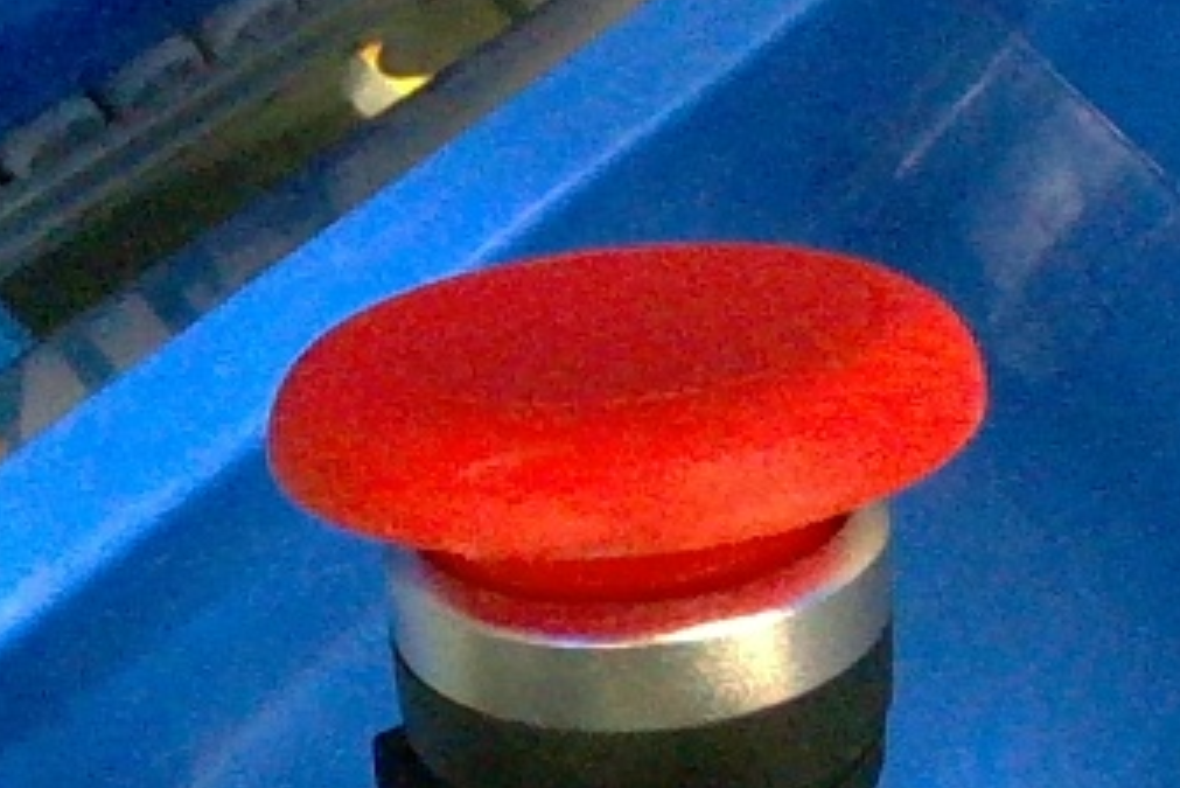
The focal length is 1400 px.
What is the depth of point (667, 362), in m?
0.078
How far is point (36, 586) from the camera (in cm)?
14.9
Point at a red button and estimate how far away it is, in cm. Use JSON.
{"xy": [614, 418], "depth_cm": 7.2}
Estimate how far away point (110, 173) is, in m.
0.393
